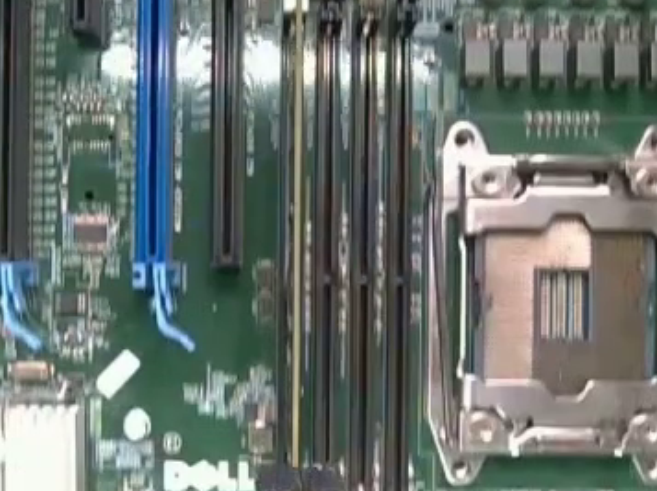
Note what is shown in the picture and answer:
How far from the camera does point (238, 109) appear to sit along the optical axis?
0.207 metres

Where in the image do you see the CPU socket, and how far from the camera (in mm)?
(567, 300), 213 mm

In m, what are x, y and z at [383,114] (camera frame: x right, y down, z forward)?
(0.015, -0.037, 0.210)

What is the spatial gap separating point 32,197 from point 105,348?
4.9 centimetres

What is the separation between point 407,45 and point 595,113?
5.8 cm

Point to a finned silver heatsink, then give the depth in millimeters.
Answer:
(0, 482), 191 millimeters

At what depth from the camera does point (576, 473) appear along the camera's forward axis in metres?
0.214

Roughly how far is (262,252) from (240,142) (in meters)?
0.032

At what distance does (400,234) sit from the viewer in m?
0.210

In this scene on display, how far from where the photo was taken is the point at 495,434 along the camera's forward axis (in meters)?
0.206

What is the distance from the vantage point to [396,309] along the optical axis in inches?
8.19

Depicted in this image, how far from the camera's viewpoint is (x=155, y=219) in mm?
197

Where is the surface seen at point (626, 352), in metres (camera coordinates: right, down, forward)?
(0.084, 0.031, 0.214)

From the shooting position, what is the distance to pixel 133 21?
0.207m

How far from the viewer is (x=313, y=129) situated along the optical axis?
0.208 m

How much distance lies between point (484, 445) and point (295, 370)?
0.057 metres
